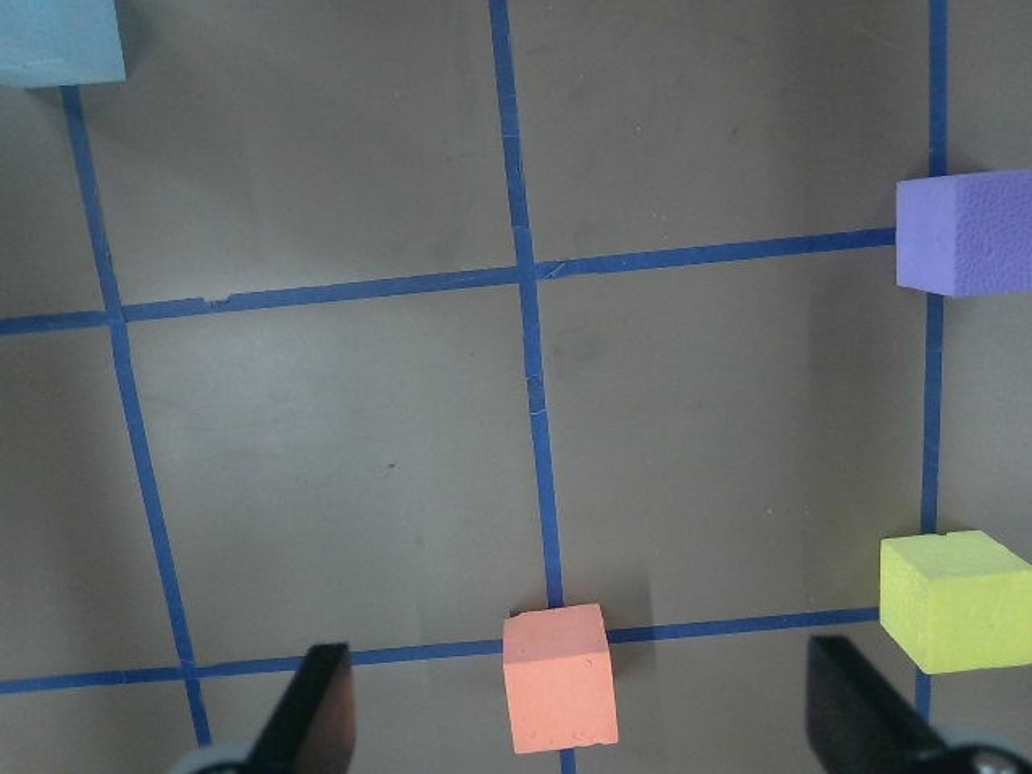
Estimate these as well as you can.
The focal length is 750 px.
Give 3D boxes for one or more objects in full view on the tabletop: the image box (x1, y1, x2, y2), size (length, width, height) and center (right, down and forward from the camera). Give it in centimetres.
1. orange foam cube: [503, 605, 618, 753]; [6.0, 6.0, 6.1]; [2.6, 17.1, 45.4] cm

